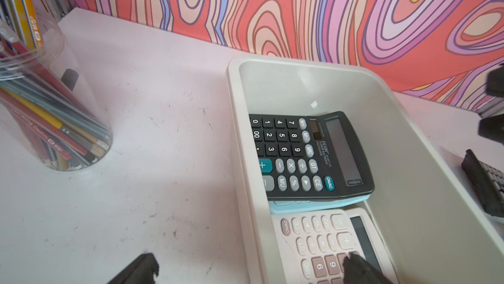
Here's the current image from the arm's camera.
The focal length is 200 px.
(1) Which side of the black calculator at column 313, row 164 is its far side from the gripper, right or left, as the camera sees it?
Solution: Right.
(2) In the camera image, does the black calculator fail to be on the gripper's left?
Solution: Yes.
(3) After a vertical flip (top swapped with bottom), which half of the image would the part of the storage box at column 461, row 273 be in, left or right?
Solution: Right.
